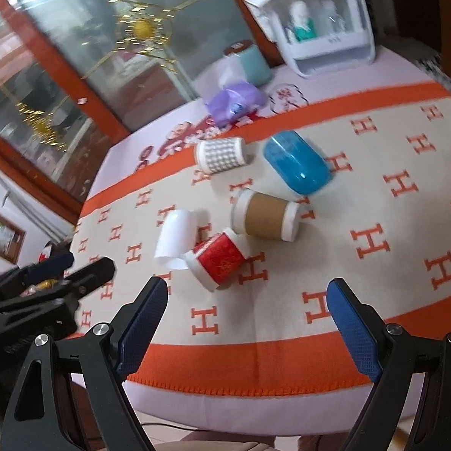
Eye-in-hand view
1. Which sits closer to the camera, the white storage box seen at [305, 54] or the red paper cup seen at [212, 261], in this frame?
red paper cup
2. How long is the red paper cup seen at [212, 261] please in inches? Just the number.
3.3
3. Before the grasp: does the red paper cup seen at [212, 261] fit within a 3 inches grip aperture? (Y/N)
Y
